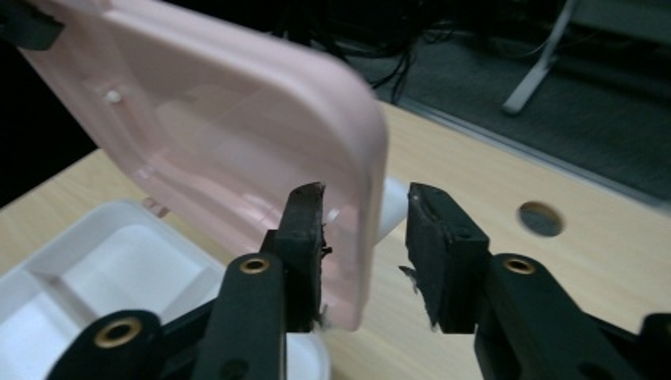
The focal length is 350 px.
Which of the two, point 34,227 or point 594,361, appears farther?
point 34,227

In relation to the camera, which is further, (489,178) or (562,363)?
(489,178)

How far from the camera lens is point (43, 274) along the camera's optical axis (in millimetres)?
242

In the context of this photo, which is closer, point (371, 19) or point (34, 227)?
point (34, 227)

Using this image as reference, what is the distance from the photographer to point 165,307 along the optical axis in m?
0.234

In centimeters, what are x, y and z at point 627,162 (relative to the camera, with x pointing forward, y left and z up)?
(133.3, -114.3, 10.7)

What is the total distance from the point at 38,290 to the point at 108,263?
0.140 feet

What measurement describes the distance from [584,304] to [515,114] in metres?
1.395

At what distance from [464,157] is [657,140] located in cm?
149.7

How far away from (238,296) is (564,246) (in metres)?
0.409

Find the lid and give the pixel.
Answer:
(230,119)

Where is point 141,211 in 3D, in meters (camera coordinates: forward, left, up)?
(0.264, 0.149, -0.017)

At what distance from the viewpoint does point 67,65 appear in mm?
200

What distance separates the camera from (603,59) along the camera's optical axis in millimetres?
1771

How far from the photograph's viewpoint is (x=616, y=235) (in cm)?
37.6

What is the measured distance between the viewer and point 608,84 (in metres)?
1.637

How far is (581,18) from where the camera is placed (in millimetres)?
1499

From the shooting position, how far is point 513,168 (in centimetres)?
44.2
